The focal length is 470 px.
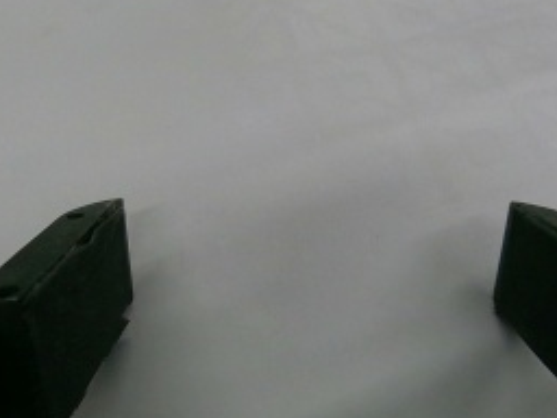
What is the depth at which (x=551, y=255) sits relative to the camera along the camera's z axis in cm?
7.8

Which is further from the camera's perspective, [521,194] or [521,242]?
[521,194]

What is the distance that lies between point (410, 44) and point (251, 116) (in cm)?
5.6

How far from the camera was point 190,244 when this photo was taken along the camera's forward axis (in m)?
0.12

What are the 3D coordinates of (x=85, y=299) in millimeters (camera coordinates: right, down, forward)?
(-31, 14, 74)

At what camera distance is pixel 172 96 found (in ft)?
0.45

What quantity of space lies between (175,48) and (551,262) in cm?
11.7

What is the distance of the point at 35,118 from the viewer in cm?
13.2

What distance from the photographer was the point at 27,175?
0.12 metres

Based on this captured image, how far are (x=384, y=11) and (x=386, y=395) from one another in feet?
0.38

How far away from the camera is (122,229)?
0.295 feet

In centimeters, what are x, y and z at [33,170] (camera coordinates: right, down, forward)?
(-6.5, -1.0, 12.4)

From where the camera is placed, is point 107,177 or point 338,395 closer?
point 338,395

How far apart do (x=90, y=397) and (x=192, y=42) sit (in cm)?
10.4

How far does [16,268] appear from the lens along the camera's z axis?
66 millimetres

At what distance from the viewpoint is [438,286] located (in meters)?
0.11

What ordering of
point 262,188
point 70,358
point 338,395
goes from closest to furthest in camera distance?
point 70,358 < point 338,395 < point 262,188

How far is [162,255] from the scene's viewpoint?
0.11m

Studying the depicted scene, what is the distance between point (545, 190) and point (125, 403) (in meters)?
0.11

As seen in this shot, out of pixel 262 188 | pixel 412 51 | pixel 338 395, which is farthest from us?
pixel 412 51

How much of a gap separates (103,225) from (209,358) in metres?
0.04

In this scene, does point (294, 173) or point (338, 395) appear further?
point (294, 173)

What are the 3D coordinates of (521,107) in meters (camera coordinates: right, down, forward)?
(0.069, -0.029, 0.135)
